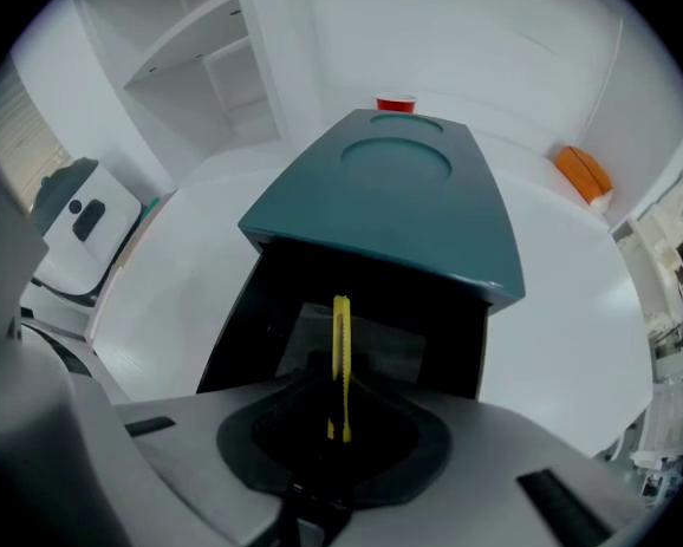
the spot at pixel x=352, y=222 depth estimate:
8.3cm
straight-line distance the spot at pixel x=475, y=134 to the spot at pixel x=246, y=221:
45.8cm
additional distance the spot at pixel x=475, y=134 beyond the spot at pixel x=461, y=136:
13.4cm
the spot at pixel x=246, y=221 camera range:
9.2cm
